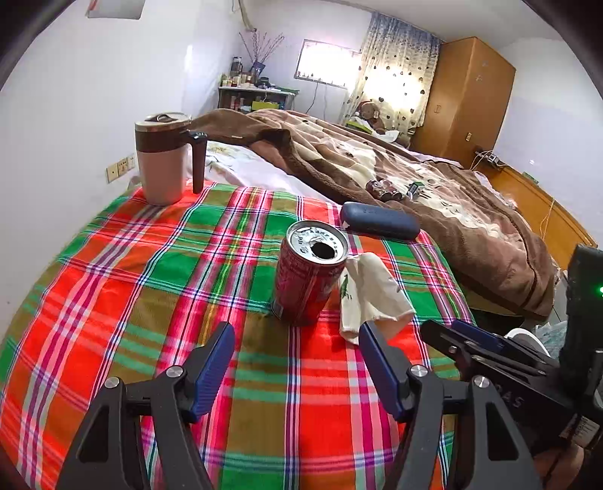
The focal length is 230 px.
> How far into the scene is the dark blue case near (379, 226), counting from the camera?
345 mm
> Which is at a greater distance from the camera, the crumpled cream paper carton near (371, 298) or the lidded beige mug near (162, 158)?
the lidded beige mug
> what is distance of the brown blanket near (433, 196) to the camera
846 mm
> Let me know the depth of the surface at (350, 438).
136 mm
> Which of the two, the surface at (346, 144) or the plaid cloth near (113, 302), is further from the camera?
the surface at (346, 144)
